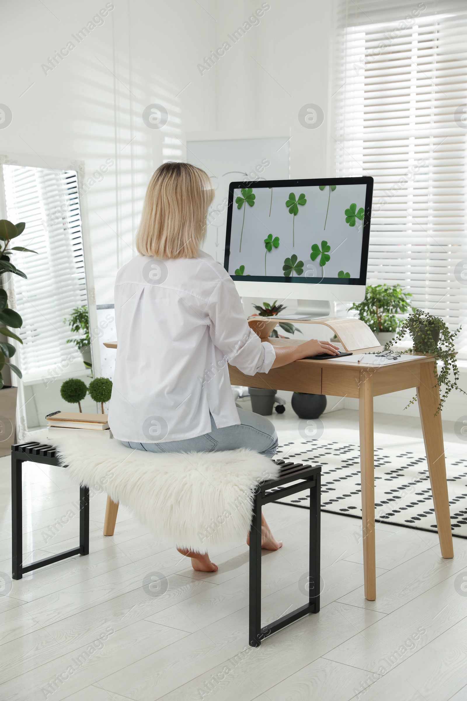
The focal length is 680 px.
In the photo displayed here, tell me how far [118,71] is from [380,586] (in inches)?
149

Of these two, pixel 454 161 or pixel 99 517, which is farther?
pixel 454 161

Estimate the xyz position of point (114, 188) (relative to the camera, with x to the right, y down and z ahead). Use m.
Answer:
(-0.82, -1.11, 4.66)

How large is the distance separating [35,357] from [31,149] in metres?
1.25

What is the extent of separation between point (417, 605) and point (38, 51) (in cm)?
371

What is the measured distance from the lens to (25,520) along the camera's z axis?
2.78m

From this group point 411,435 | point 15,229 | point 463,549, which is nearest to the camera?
point 463,549

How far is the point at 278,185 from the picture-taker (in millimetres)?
2604

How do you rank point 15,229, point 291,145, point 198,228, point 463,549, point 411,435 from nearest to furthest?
point 198,228 < point 463,549 < point 15,229 < point 411,435 < point 291,145

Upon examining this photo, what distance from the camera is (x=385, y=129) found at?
4902 mm

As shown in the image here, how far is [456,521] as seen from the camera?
2.73 metres

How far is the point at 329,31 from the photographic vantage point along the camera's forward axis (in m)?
4.88

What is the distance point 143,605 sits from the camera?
79.4 inches

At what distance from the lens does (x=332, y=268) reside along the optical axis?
2.46 meters

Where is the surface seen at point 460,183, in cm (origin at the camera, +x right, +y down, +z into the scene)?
(155, -113, 463)

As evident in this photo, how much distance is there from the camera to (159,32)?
4832 millimetres

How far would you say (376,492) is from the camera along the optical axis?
3.12 m

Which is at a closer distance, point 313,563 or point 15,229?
point 313,563

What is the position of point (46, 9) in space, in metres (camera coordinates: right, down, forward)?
(-1.14, -2.07, 4.13)

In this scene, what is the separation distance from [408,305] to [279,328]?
3.15ft

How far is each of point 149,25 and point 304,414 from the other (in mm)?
2922

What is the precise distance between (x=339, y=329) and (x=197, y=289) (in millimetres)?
726
